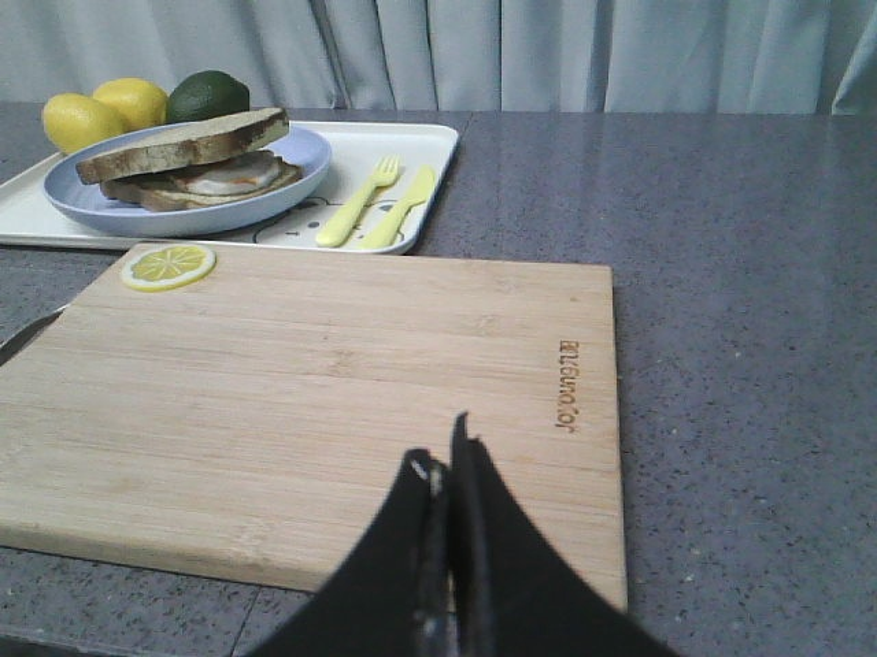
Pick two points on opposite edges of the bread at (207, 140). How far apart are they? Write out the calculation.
Real span ≈ 16.2 cm
Opposite edges: (77, 169), (287, 124)
Span in the image = √((287 - 77)² + (169 - 124)²) = 215 px
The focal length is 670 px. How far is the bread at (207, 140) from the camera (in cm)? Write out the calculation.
Depth = focal length × real span / span in the image = 670 × 16.2 / 215 = 50.5 cm
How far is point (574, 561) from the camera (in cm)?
25.4
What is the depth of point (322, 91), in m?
0.775
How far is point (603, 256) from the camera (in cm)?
47.3
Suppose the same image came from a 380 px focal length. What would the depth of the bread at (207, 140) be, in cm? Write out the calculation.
Depth = focal length × real span / span in the image = 380 × 16.2 / 215 = 28.6 cm
